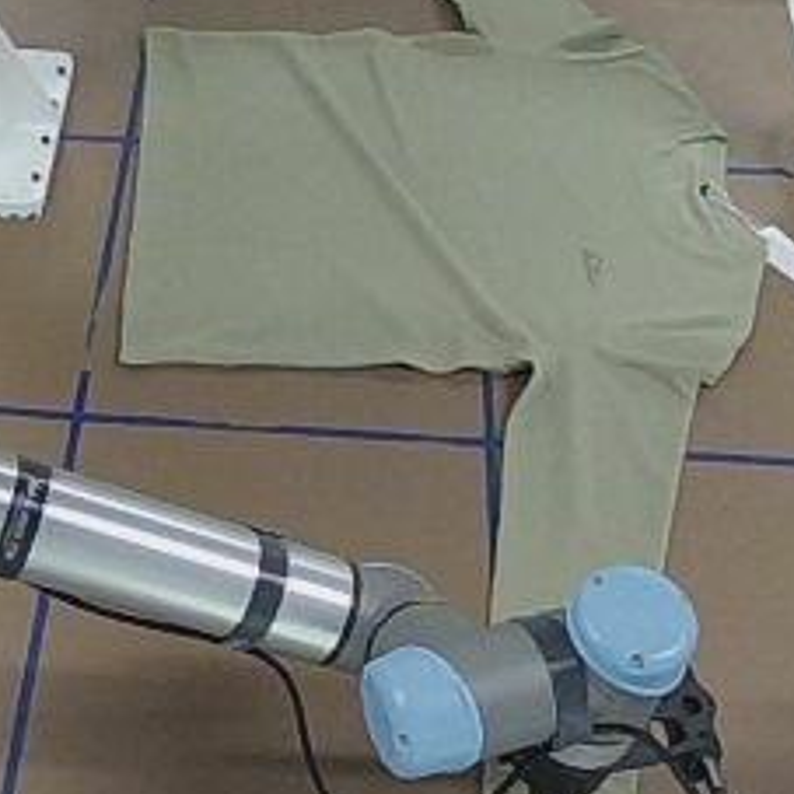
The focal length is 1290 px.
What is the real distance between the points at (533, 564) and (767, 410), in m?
0.308
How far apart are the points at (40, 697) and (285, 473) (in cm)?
31.0
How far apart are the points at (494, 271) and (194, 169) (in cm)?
35.6
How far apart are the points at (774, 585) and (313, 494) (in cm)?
41.9
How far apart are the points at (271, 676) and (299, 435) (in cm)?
25.5
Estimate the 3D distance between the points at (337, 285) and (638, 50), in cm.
54.0
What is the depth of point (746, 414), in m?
1.261
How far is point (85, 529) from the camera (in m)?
0.796
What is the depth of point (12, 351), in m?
1.300
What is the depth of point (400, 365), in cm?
128.3
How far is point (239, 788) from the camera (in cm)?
103.6
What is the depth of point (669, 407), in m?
1.258
